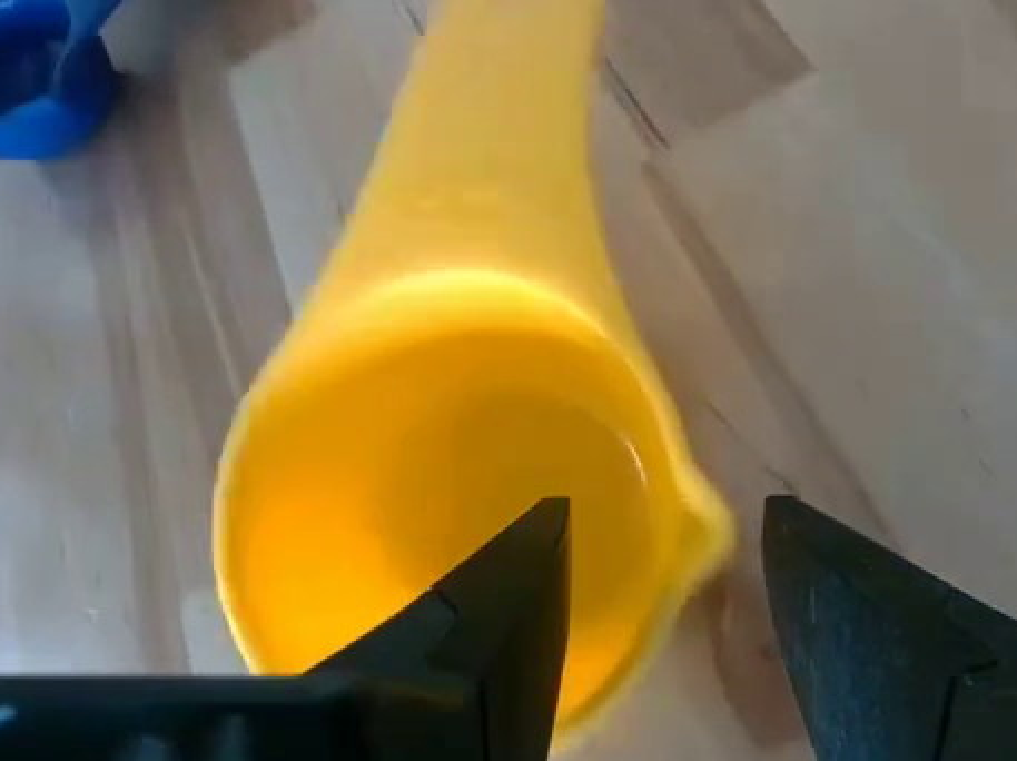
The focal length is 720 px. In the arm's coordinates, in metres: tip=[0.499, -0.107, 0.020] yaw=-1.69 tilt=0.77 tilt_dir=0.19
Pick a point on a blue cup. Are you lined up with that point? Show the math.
Blue cup: at (18, 78)
Going straight down, the gripper lands at: (704, 557)
Offset right in the image ≈ -0.193 m
Offset up in the image ≈ 0.147 m
Image right, in the arm's axes = (cos(yaw), sin(yaw)) = (cos(-1.69), sin(-1.69)) = (-0.119, -0.993)
Image up, in the arm's axes = (-sin(yaw), cos(yaw)) = (0.993, -0.119)
Move = offset right × image right + offset up × image up = -0.193 × (-0.119, -0.993) + 0.147 × (0.993, -0.119) = (0.169, 0.174) m
New position = tip + move = (0.499, -0.107) + (0.169, 0.174) = (0.668, 0.067) m
Distance to move = √(0.169² + 0.174²) = 0.243 m
Lined up (within 0.02 m)? 0.243 ≥ 0.02, so no
